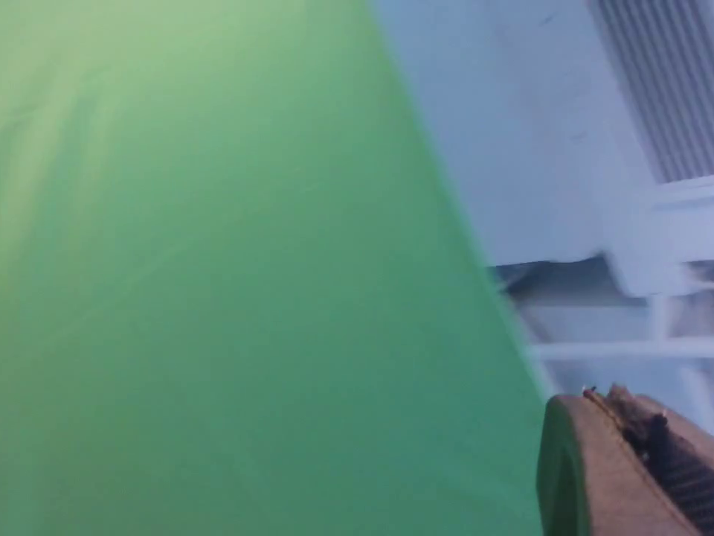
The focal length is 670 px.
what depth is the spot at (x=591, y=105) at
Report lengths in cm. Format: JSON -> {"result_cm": 116.3}
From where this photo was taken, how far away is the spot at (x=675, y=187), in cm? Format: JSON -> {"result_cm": 111.6}
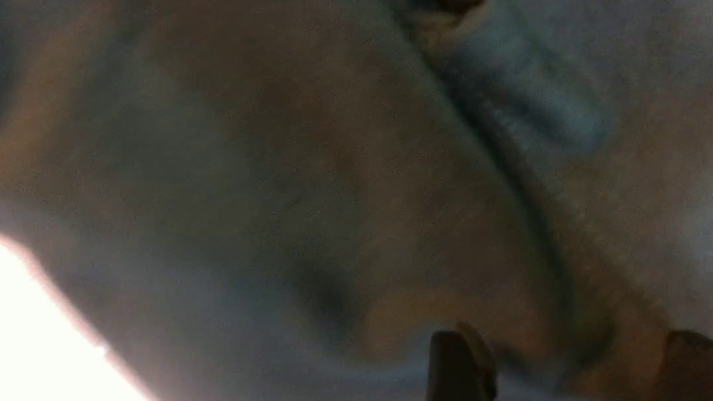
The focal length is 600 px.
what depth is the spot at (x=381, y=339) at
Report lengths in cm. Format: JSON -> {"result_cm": 14.2}
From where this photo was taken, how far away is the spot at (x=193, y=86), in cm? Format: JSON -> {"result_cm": 13.8}
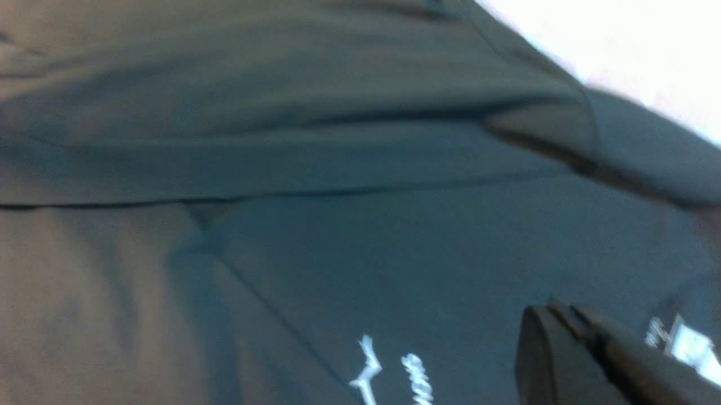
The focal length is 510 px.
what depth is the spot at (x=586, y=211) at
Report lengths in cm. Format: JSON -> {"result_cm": 33.0}
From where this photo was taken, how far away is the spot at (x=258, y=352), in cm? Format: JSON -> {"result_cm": 32.7}
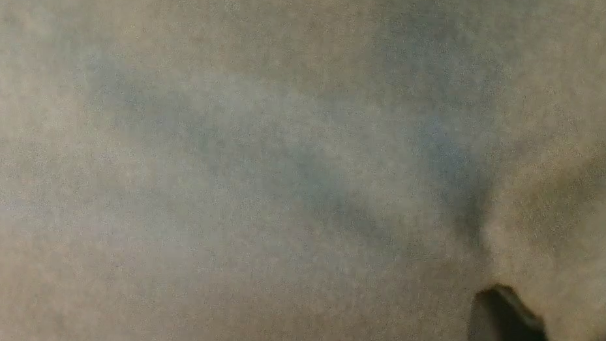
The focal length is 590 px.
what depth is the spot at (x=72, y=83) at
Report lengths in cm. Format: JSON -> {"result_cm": 13.0}
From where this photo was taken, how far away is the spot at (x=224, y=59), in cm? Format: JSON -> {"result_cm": 12.1}
